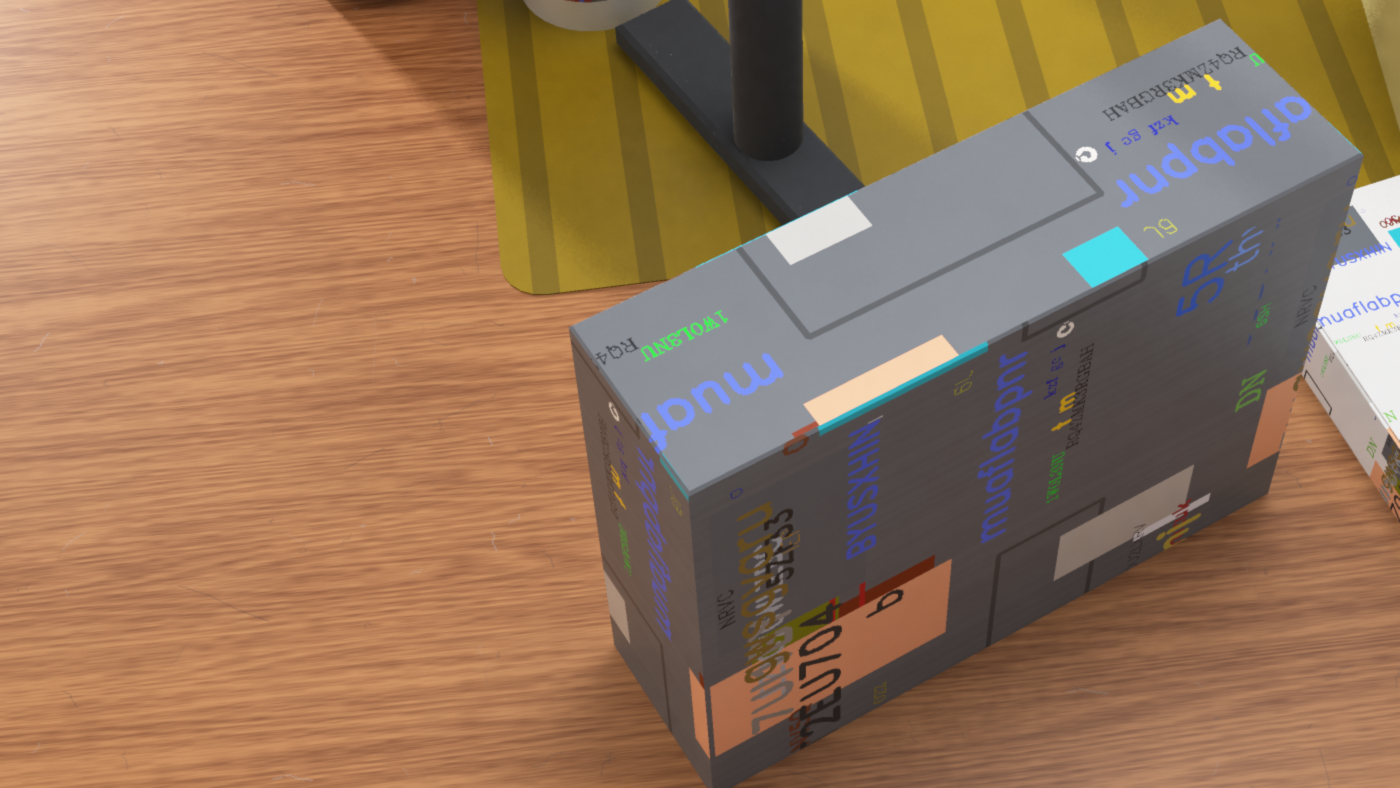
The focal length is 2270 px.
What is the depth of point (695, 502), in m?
0.542
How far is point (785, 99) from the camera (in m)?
0.775
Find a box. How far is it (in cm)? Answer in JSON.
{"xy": [956, 396], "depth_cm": 57.1}
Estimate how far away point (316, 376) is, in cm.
76.5
